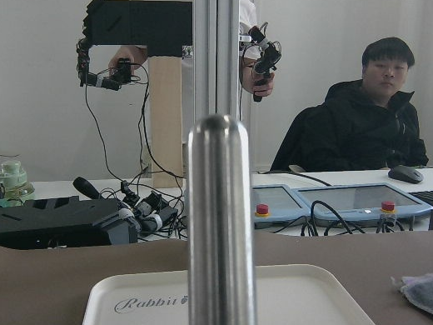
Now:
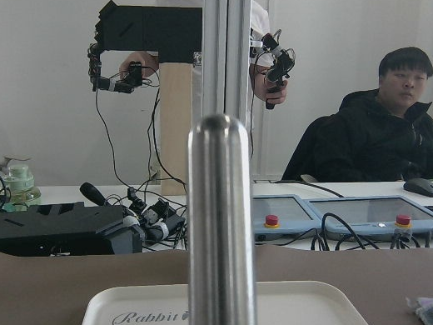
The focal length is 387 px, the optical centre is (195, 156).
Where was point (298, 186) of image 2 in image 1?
[287, 176]
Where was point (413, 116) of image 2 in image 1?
[396, 105]
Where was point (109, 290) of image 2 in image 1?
[109, 278]
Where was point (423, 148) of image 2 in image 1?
[406, 137]
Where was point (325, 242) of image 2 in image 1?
[314, 228]
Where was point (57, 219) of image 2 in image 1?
[53, 213]
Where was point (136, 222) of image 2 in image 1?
[131, 215]
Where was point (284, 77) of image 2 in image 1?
[271, 70]
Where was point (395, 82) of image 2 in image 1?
[376, 72]
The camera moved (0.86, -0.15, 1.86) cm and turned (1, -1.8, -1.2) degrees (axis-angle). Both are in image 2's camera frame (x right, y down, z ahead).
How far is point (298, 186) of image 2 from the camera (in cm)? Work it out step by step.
Same point in image 1: (287, 176)
Lens distortion: small
Corrected for the turn = (287, 176) rotated by (-1, 1.8, 1.2) degrees = (300, 185)
Disparity in x = 300 - 298 = 2 px, too small to triangulate
Depth by eye: about 123.1 cm
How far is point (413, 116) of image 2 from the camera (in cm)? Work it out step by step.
Same point in image 1: (396, 105)
Lens distortion: small
Corrected for the turn = (396, 105) rotated by (-1, 1.8, 1.2) degrees = (412, 115)
Disparity in x = 412 - 413 = -1 px, too small to triangulate
Depth by eye: about 165.2 cm
